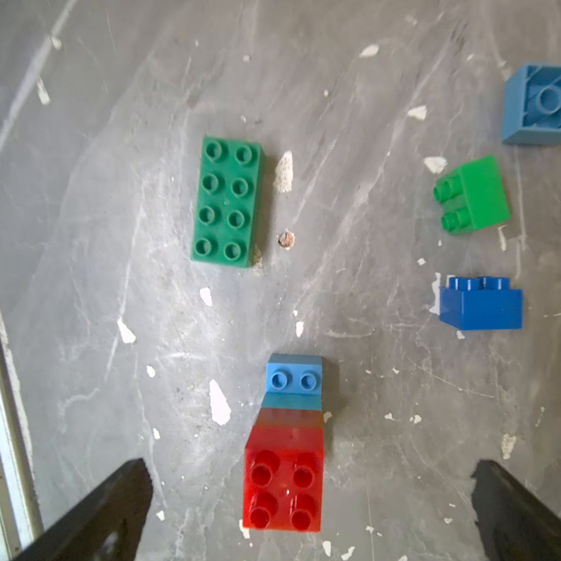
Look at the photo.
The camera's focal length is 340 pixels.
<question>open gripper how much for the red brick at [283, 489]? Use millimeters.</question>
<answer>about 30 mm</answer>
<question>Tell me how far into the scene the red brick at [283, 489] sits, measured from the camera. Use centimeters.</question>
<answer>about 13.3 cm</answer>
